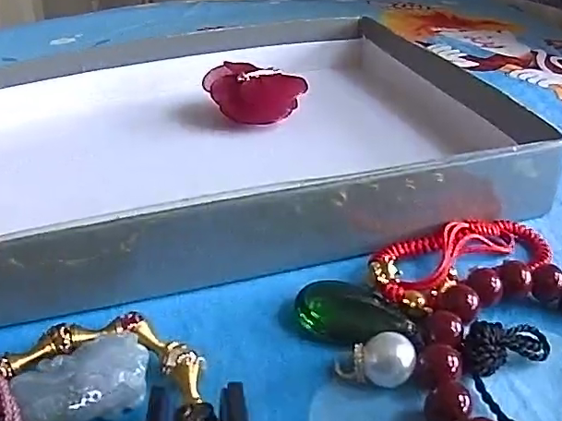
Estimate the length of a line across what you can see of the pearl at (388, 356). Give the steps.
Actual span ≈ 1.4 cm
Edge pixels: (388, 331), (388, 388)
Apparent span = 388 - 331 = 57 px
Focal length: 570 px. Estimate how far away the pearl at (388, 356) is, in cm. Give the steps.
Distance = focal length * actual span / apparent span = 570 * 1.4 / 57 = 14.0 cm
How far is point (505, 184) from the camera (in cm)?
17.0
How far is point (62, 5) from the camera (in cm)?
80.3
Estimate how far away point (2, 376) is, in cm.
13.2
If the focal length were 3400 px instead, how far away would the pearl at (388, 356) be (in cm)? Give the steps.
Distance = focal length * actual span / apparent span = 3400 * 1.4 / 57 = 83.5 cm
